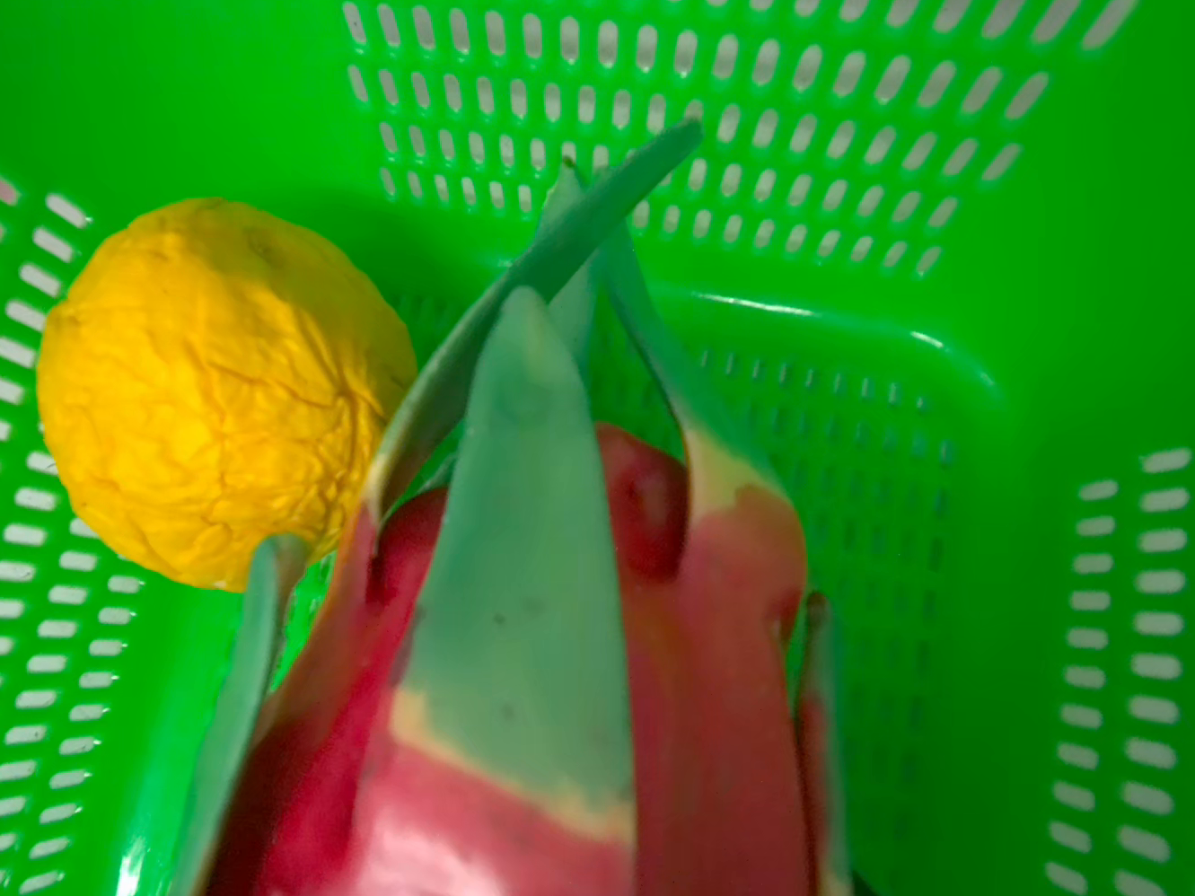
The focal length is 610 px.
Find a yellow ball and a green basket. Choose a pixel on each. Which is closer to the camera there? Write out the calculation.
Yellow ball: at (224, 370), depth ~ 10.0 cm
Green basket: at (1008, 246), depth ~ 12.3 cm
Compare the depths: 10.0 < 12.3
Closer: yellow ball
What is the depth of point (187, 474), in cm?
10.2
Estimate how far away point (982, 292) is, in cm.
13.3
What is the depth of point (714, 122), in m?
0.121
